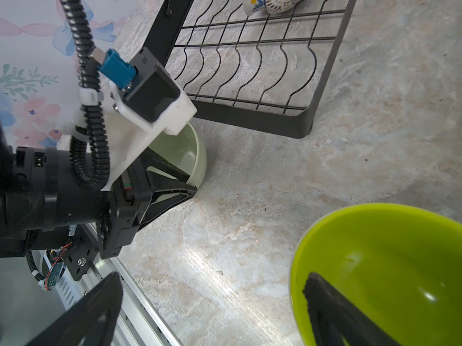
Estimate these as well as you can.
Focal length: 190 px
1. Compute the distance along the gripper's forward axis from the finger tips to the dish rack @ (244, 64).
About 0.291 m
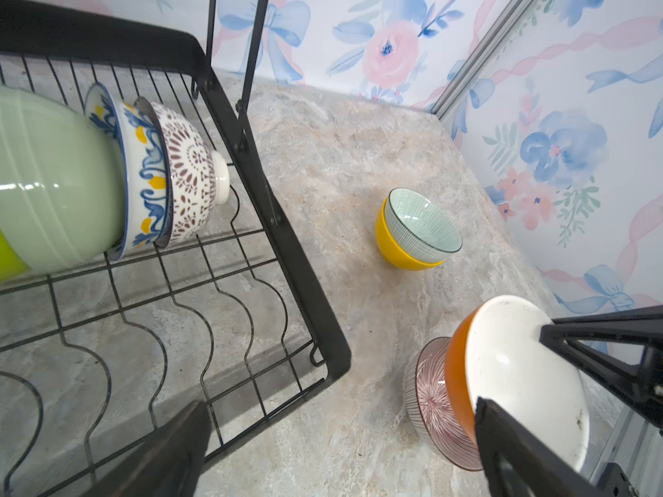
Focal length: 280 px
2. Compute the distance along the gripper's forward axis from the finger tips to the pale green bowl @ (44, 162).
About 0.096 m
